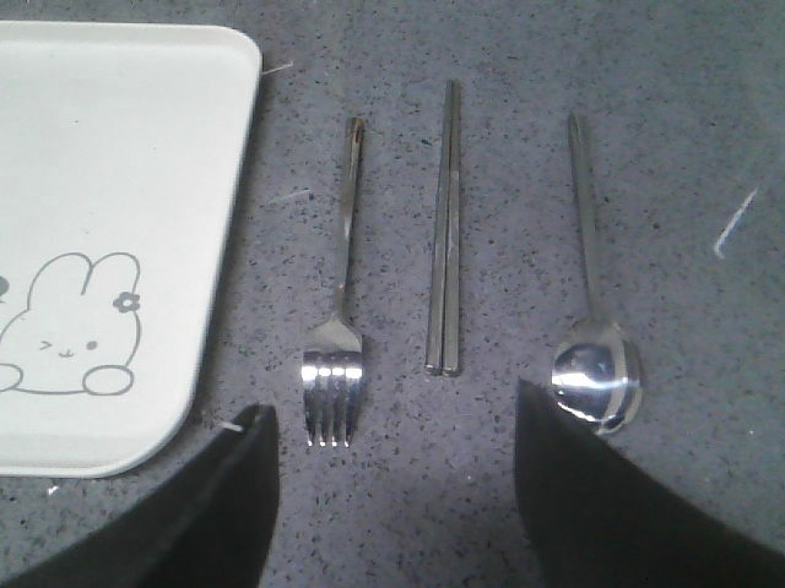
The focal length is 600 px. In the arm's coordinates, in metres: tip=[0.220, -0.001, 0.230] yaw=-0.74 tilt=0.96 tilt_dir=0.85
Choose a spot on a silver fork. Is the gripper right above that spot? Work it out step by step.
Silver fork: at (331, 373)
Spot straight below the gripper: (416, 562)
Error right in the picture ≈ -0.034 m
Error up in the picture ≈ 0.072 m
Picture right, in the arm's axes = (cos(yaw), sin(yaw)) = (cos(-0.74), sin(-0.74)) = (0.738, -0.674)
Picture up, in the arm's axes = (-sin(yaw), cos(yaw)) = (0.674, 0.738)
Move = error right * picture right + error up * picture up = -0.034 * (0.738, -0.674) + 0.072 * (0.674, 0.738) = (0.023, 0.076) m
Target = tip + move = (0.220, -0.001) + (0.023, 0.076) = (0.243, 0.075) m
Distance to move = sqrt(0.023^2 + 0.076^2) = 0.079 m
Lined up (within 0.02 m)? 0.079 >= 0.02, so no
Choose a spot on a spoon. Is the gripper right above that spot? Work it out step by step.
Spoon: at (595, 376)
Spot straight below the gripper: (416, 562)
Error right in the picture ≈ 0.078 m
Error up in the picture ≈ 0.071 m
Picture right, in the arm's axes = (cos(yaw), sin(yaw)) = (cos(-0.74), sin(-0.74)) = (0.738, -0.674)
Picture up, in the arm's axes = (-sin(yaw), cos(yaw)) = (0.674, 0.738)
Move = error right * picture right + error up * picture up = 0.078 * (0.738, -0.674) + 0.071 * (0.674, 0.738) = (0.105, 0.000) m
Target = tip + move = (0.220, -0.001) + (0.105, 0.000) = (0.325, -0.001) m
Distance to move = sqrt(0.105^2 + 0.000^2) = 0.105 m
Lined up (within 0.02 m)? 0.105 >= 0.02, so no
